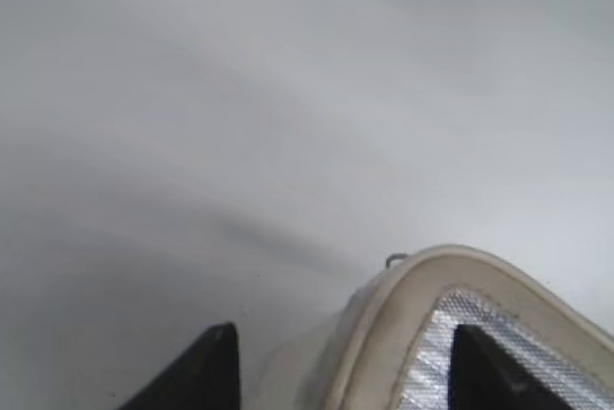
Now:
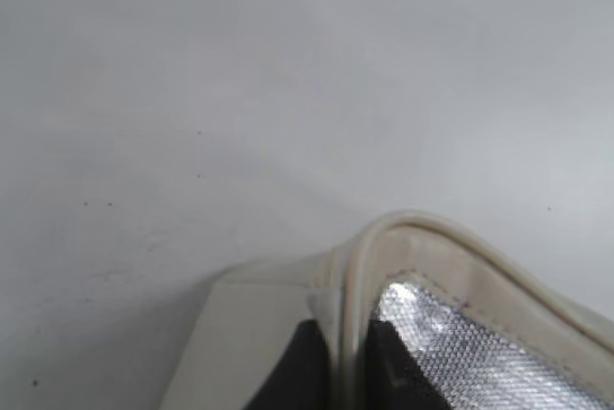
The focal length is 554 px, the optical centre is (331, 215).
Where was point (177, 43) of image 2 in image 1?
[220, 158]
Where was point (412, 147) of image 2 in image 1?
[416, 228]
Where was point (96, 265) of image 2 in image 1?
[160, 342]
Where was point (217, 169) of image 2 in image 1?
[256, 256]
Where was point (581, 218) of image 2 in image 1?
[570, 281]
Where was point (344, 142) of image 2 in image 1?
[359, 227]
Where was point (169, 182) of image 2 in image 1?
[218, 268]
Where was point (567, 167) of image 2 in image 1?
[551, 238]
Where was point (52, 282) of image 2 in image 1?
[124, 359]
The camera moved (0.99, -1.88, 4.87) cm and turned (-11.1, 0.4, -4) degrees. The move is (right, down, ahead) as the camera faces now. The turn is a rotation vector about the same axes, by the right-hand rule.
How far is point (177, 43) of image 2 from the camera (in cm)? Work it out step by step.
Match in image 1: (220, 158)
Lens distortion: small
Corrected for the turn = (220, 158) rotated by (11.1, -0.4, 4) degrees = (220, 38)
Parallax in x = 220 − 177 = 43 px
Pixels from centre = 220 − 331 = -111 px
Depth = (focal length × move right − pixels from centre × move ahead) / parallax = (554 × 0.99 − (-111) × 4.87) / 43 = (548.46 − (-540.57)) / 43 = 1089.03 / 43 = 25.3 cm
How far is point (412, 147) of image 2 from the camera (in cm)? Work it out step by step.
Match in image 1: (416, 228)
Lens distortion: small
Corrected for the turn = (416, 228) rotated by (11.1, -0.4, 4) degrees = (416, 126)
Parallax in y = 126 − 147 = -21 px
Pixels from centre = 126 − 215 = -89 px
Depth = (focal length × move down − pixels from centre × move ahead) / parallax = (554 × (-1.88) − (-89) × 4.87) / (-21) = (-1041.52 − (-433.43)) / (-21) = -608.09 / (-21) = 29.0 cm
